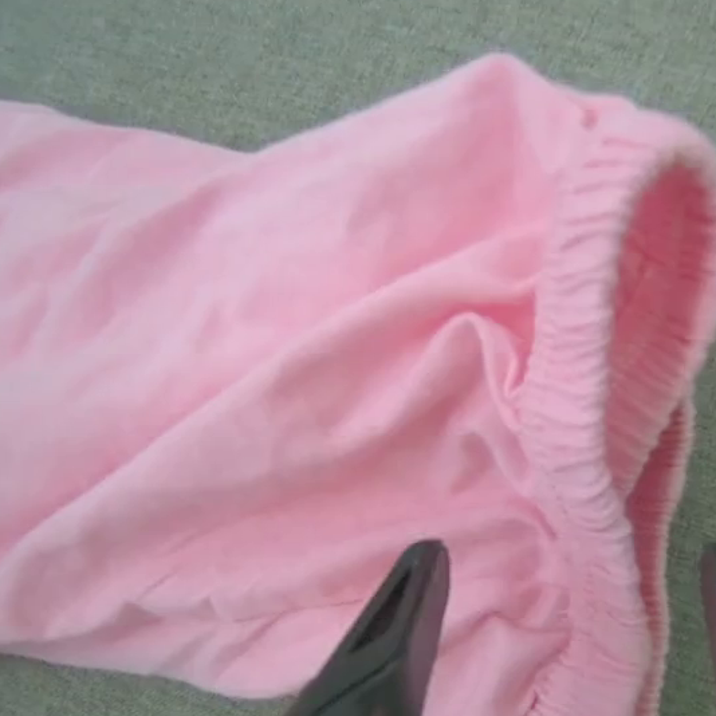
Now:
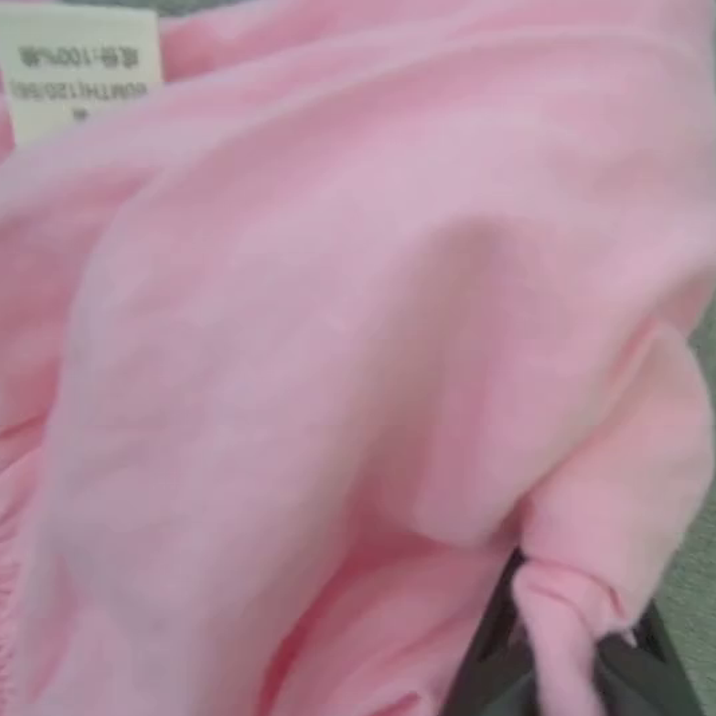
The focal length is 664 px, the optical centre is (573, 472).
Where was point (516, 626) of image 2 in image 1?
moved
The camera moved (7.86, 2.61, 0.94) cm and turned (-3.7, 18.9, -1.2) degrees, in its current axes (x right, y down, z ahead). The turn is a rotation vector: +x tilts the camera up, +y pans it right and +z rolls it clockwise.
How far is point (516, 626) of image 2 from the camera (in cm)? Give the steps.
Match in image 1: it moved, so can't triangulate
Depth ≈ 8.4 cm
